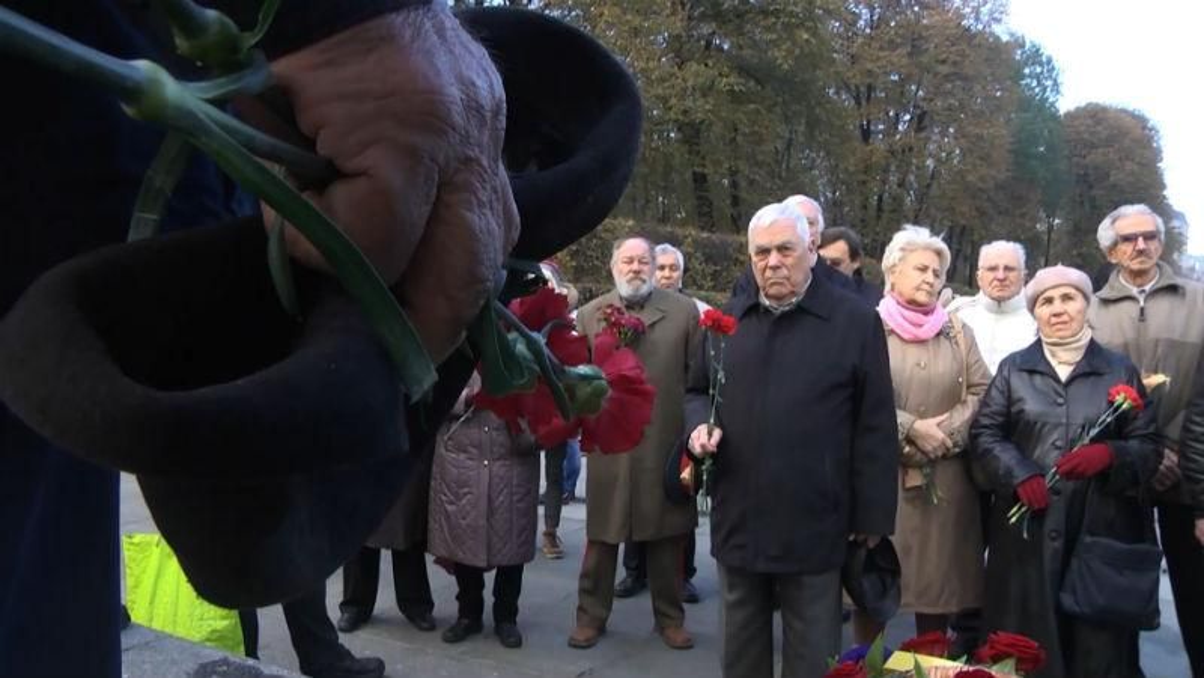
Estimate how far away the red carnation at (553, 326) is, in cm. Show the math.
Endpoints: (524, 295), (589, 361)
Physical span: about 9.8 cm
Span in the image = sqrt((589 - 524)^2 + (361 - 295)^2) = 93 px
Focal length: about 1100 px
Distance from the camera = focal length * physical span / span in the image = 1100 * 9.8 / 93 = 115.9 cm
